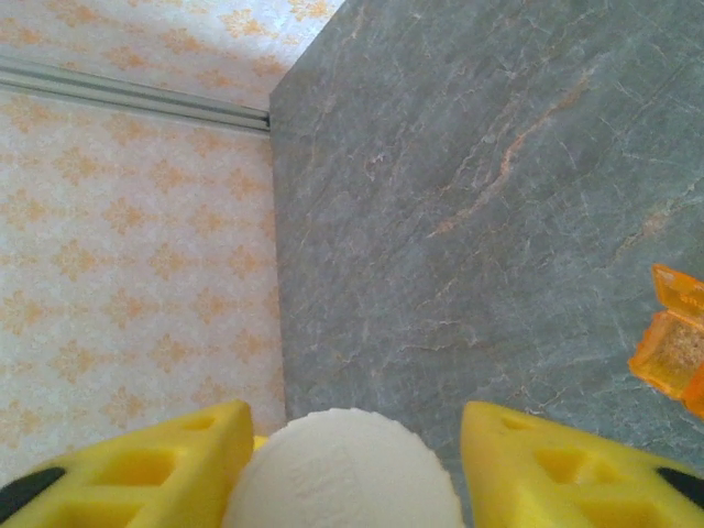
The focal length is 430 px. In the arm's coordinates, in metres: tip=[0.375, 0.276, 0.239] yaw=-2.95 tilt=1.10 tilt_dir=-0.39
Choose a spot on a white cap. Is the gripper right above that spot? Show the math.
White cap: pixel (341, 474)
Spot straight below the gripper: (358, 422)
Gap right in the picture: about 0.015 m (measured parallel to the ground, though from here the point appears left of the landing spot)
Gap up in the picture: about -0.003 m
Picture right, in the arm's axes = (cos(yaw), sin(yaw)) = (cos(-2.95), sin(-2.95)) = (-0.982, -0.190)
Picture up, in the arm's axes = (-sin(yaw), cos(yaw)) = (0.190, -0.982)
Move = gap right * picture right + gap up * picture up = 0.015 * (-0.982, -0.190) + (-0.003) * (0.190, -0.982) = (-0.015, 0.000) m
New position = tip + move = (0.375, 0.276) + (-0.015, 0.000) = (0.360, 0.276) m
Distance to move = sqrt((-0.015)^2 + 0.000^2) = 0.015 m
Lined up (within 0.02 m)? 0.015 < 0.02, so yes
